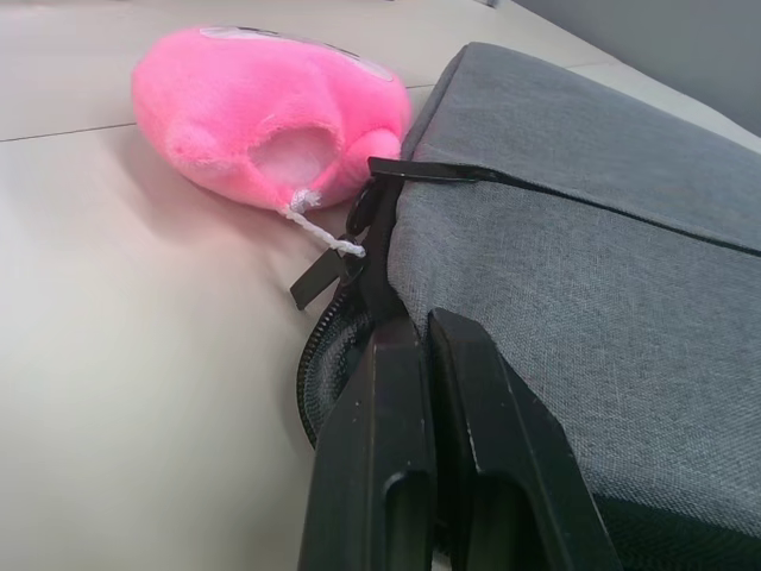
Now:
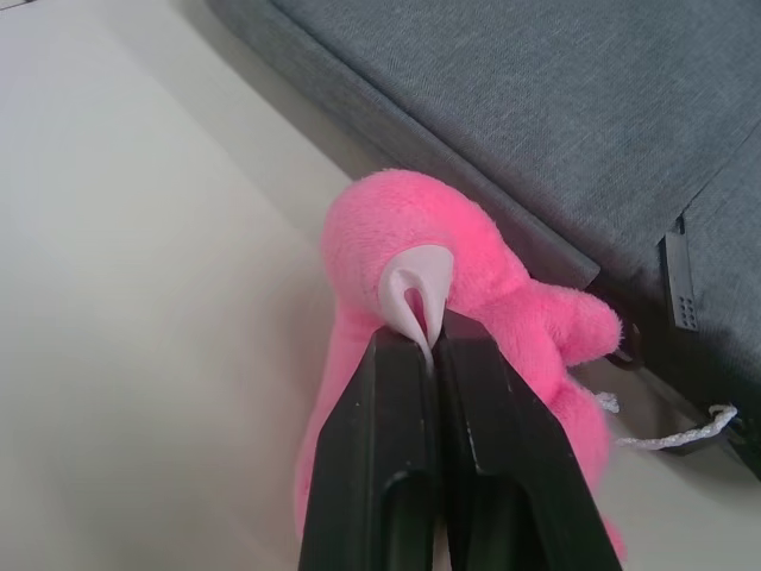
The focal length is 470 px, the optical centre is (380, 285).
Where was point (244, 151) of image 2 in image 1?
out of view
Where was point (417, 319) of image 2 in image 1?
moved
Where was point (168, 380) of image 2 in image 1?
out of view
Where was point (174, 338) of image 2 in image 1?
out of view
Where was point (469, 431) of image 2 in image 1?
on the gripper
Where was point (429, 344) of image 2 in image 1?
moved
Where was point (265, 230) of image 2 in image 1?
out of view
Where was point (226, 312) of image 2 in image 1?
out of view
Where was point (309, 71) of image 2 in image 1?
out of view
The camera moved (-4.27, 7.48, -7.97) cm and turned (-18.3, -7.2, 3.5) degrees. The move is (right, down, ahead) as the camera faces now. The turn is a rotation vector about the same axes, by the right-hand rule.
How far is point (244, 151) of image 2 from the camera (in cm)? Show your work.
Same point in image 1: out of view, so can't triangulate
Depth ≈ 17.8 cm
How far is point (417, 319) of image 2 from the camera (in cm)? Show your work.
Same point in image 1: it moved, so can't triangulate
Depth ≈ 8.6 cm
